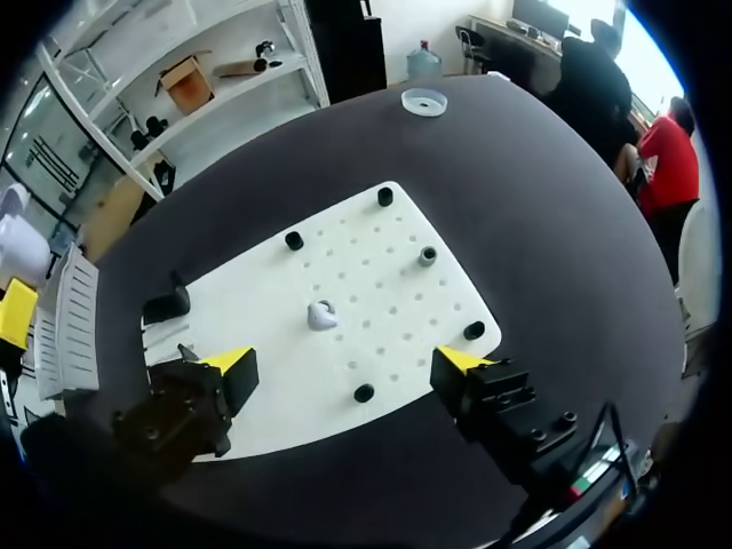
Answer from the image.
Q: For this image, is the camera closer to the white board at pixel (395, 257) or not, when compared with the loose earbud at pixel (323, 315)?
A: No
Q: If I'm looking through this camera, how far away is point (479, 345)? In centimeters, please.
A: Around 14.0 cm
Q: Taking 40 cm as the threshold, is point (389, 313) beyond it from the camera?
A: No
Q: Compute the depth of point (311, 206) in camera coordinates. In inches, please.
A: Around 8.3 in
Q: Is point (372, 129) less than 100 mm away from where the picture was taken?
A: No
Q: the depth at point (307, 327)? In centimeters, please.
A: Around 16.2 cm
